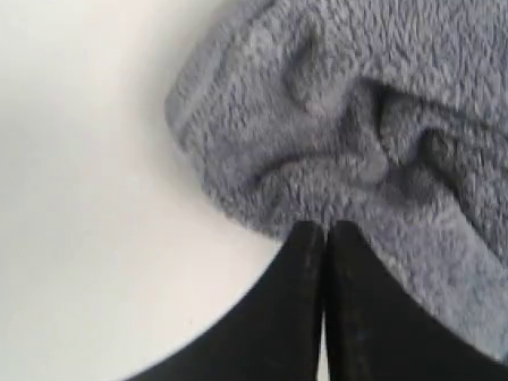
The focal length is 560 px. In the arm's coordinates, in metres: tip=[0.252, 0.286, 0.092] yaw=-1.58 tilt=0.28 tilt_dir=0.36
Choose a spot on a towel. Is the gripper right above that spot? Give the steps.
Towel: pixel (398, 67)
Going straight down, the gripper lands at: (342, 196)
Offset right in the image ≈ 0.017 m
Offset up in the image ≈ 0.050 m
Image right, in the arm's axes = (cos(yaw), sin(yaw)) = (cos(-1.58), sin(-1.58)) = (-0.009, -1.000)
Image up, in the arm's axes = (-sin(yaw), cos(yaw)) = (1.000, -0.009)
Move = offset right · image right + offset up · image up = 0.017 · (-0.009, -1.000) + 0.050 · (1.000, -0.009) = (0.050, -0.017) m
Target = tip + move = (0.252, 0.286) + (0.050, -0.017) = (0.302, 0.269) m
Distance to move = √(0.050² + (-0.017)²) = 0.053 m
Lined up (within 0.02 m)? 0.053 ≥ 0.02, so no
